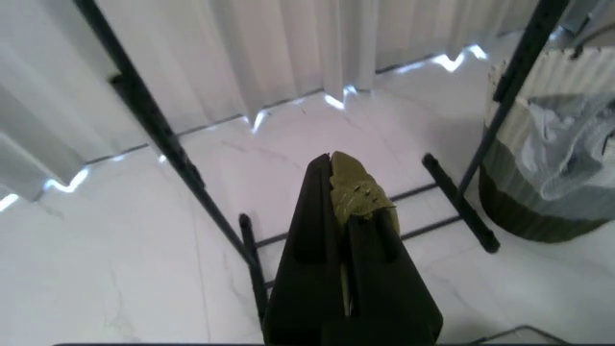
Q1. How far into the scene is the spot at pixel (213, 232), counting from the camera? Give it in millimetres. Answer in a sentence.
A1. In this image, the depth of the spot at pixel (213, 232) is roughly 1090mm.

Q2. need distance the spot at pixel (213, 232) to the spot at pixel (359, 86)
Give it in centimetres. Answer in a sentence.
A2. The actual distance between the spot at pixel (213, 232) and the spot at pixel (359, 86) is close to 89.3cm.

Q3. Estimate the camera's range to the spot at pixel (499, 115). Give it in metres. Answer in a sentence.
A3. The camera sees the spot at pixel (499, 115) at a depth of 0.746m.

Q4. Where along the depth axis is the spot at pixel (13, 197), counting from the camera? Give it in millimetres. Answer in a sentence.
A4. The z-distance from the camera to the spot at pixel (13, 197) is 1247mm.

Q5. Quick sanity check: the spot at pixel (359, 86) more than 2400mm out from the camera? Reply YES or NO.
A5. NO

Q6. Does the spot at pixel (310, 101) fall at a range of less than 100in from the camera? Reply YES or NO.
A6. YES

